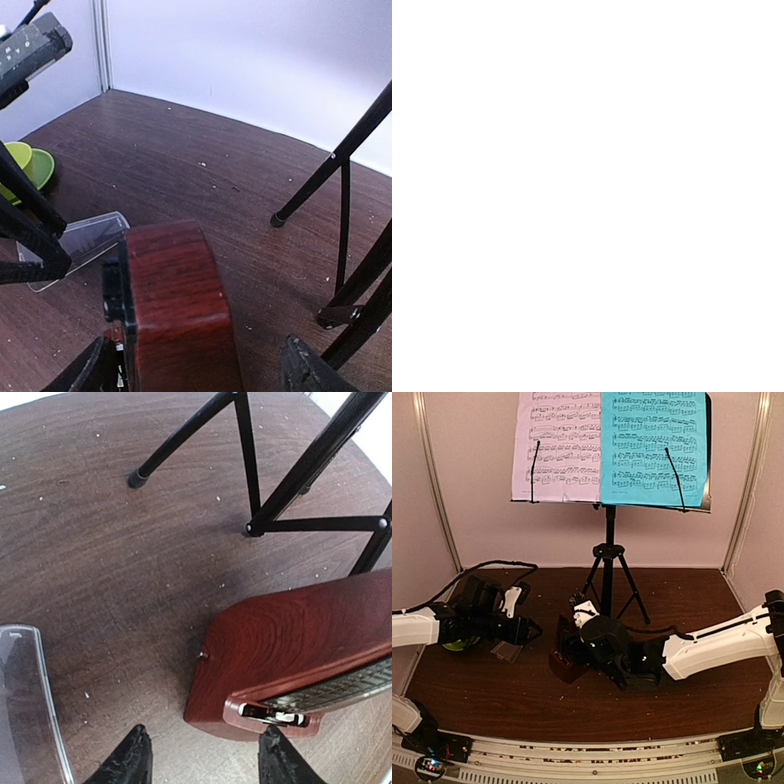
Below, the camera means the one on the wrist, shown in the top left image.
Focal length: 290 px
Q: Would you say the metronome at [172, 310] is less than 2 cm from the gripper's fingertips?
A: no
